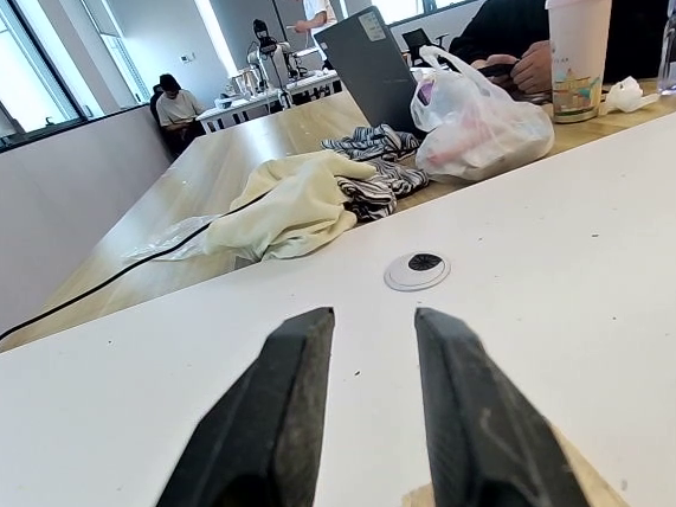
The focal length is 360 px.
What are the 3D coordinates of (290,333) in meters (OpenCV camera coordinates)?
(-0.010, 0.018, 0.078)

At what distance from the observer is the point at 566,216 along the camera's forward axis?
31.2 cm

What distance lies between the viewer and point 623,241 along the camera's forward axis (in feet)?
0.860

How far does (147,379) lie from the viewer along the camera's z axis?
289 millimetres

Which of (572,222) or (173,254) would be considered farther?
(173,254)

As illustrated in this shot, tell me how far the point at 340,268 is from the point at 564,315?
194 millimetres

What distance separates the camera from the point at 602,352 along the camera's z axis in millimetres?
189

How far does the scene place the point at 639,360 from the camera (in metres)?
0.178

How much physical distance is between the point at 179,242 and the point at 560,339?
49.0cm

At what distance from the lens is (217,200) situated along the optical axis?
66.2 cm

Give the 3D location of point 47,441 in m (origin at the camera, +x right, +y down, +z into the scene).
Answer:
(-0.209, 0.136, 0.263)

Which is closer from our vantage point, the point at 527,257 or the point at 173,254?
the point at 527,257

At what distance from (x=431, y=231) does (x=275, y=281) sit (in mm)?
166

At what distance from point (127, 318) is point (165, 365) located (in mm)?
118

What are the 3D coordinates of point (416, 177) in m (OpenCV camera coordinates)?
(0.111, -0.107, 0.509)

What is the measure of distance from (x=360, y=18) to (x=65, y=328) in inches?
24.62

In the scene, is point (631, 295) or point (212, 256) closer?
point (631, 295)

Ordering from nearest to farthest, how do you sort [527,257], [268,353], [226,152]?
[268,353]
[527,257]
[226,152]

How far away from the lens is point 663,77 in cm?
55.5

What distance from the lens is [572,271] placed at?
0.251 meters

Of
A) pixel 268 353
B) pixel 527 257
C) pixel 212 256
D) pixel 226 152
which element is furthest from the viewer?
pixel 226 152

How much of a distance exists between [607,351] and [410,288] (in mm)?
139

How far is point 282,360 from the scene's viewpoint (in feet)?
0.229
